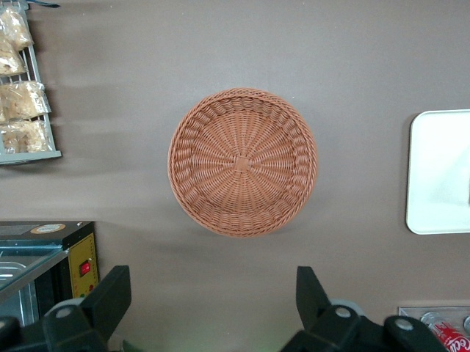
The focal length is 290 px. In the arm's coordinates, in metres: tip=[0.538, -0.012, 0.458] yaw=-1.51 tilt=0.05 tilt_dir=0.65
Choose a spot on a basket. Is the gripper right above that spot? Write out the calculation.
Basket: at (242, 161)
Spot straight below the gripper: (236, 178)
Offset right in the picture ≈ 0.013 m
Offset up in the picture ≈ 0.036 m
Picture right, in the arm's axes = (cos(yaw), sin(yaw)) = (cos(-1.51), sin(-1.51)) = (0.061, -0.998)
Picture up, in the arm's axes = (-sin(yaw), cos(yaw)) = (0.998, 0.061)
Move = offset right * picture right + offset up * picture up = 0.013 * (0.061, -0.998) + 0.036 * (0.998, 0.061) = (0.037, -0.011) m
Target = tip + move = (0.538, -0.012) + (0.037, -0.011) = (0.575, -0.023) m
Distance to move = sqrt(0.037^2 + (-0.011)^2) = 0.039 m
Lined up (within 0.02 m)? 0.039 >= 0.02, so no
